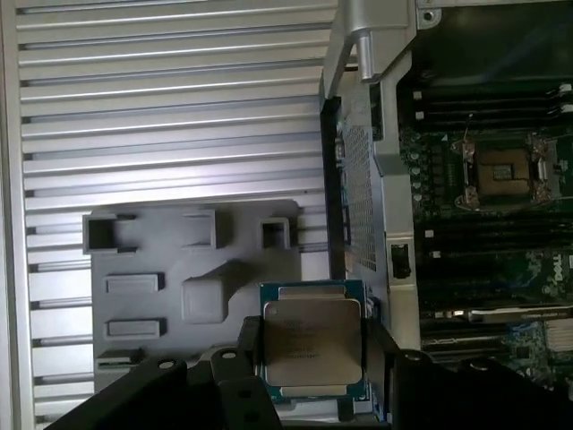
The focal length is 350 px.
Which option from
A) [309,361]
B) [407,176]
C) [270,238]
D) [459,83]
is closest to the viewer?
[309,361]

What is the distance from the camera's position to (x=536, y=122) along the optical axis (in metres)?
0.36

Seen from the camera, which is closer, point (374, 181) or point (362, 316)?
point (362, 316)

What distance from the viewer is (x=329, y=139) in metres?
0.35

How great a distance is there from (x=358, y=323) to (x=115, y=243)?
299 mm

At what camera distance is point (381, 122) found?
0.22 m

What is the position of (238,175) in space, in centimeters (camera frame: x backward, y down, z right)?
(-36.6, -4.5, -4.9)

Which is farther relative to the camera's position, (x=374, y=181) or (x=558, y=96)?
(x=558, y=96)

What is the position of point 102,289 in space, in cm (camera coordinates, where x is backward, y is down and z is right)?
(-35.3, 7.1, -18.5)

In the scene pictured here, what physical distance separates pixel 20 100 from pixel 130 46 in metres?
0.13

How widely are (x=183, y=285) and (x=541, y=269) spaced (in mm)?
350

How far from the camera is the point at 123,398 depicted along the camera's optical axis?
0.08 metres

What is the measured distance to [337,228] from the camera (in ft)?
1.14

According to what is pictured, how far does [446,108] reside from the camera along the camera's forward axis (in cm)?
35.8

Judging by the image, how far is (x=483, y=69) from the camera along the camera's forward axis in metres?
0.34

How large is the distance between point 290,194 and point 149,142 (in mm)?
157

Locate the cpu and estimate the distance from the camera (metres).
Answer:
(312, 339), 0.138 metres

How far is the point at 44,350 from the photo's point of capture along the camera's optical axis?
1.180ft
